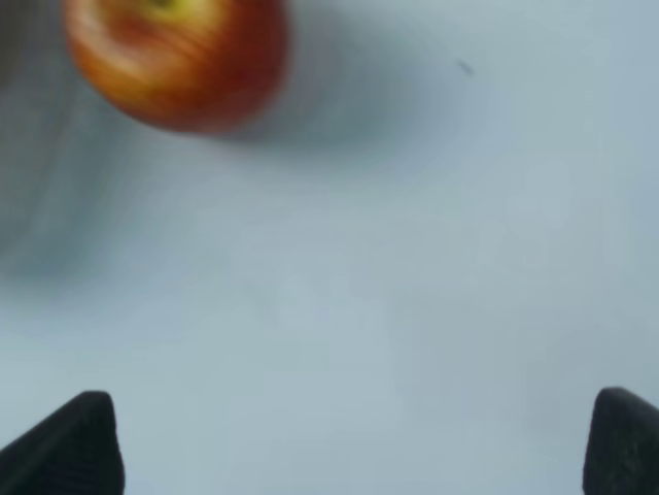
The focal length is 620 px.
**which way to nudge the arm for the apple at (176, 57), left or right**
Left.

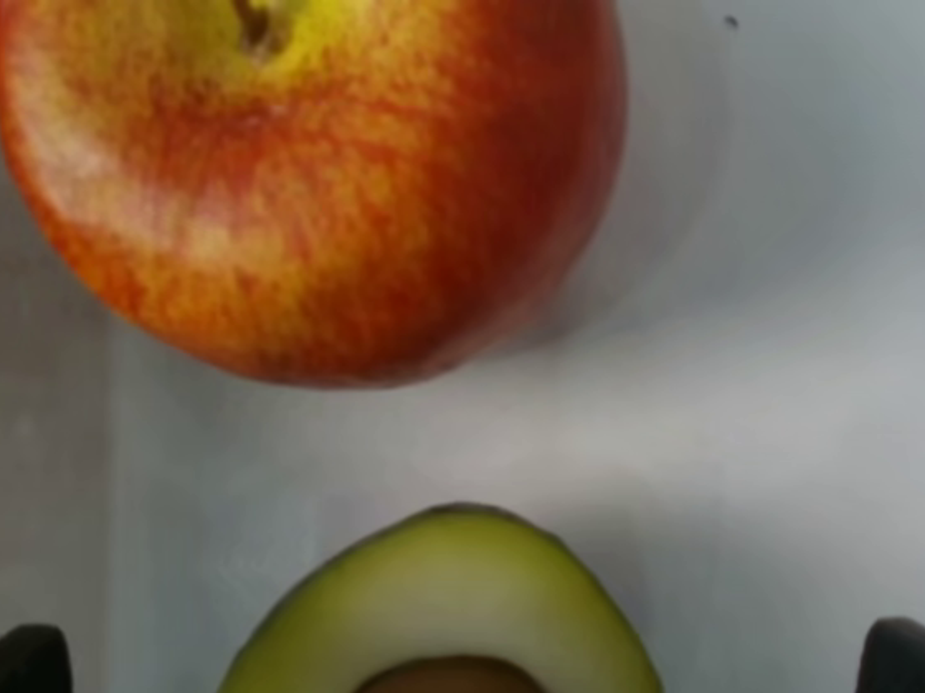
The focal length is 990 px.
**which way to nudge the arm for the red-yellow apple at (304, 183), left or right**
Left.

